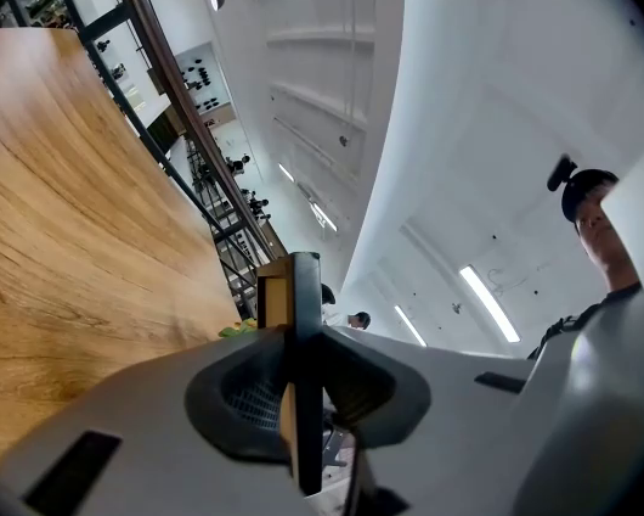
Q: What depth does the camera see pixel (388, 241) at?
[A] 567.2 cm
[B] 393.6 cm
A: [B]
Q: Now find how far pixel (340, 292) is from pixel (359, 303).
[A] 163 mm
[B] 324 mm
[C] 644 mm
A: [C]
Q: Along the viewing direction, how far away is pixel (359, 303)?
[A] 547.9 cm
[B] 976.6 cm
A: [A]
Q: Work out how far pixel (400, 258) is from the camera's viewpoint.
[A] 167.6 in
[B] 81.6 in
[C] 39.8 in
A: [A]
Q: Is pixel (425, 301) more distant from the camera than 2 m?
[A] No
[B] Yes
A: [B]
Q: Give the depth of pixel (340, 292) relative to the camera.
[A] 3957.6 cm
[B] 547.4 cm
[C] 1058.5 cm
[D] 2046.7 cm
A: [B]
